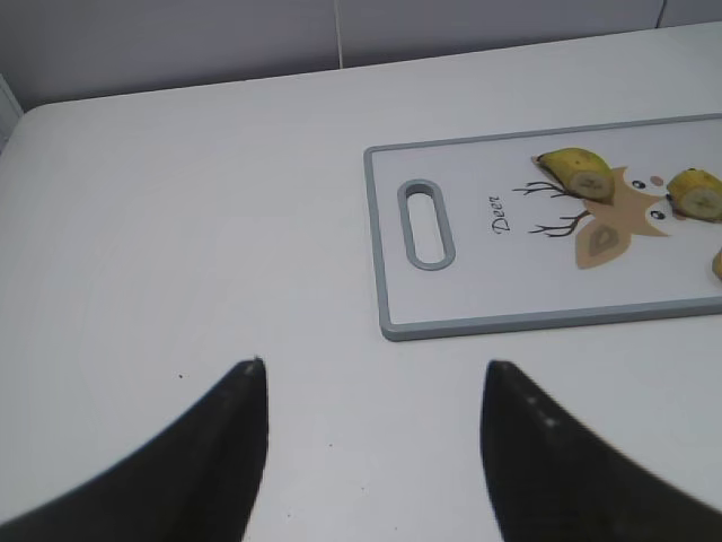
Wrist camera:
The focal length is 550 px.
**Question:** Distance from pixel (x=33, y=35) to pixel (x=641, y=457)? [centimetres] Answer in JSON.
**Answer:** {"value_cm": 73.6}

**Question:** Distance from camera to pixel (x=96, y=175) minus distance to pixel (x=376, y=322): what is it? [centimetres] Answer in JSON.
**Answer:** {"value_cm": 16.0}

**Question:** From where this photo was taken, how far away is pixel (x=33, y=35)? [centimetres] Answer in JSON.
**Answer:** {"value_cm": 64.6}

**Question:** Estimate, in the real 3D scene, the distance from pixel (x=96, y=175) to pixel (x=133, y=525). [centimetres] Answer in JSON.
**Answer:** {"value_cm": 59.4}

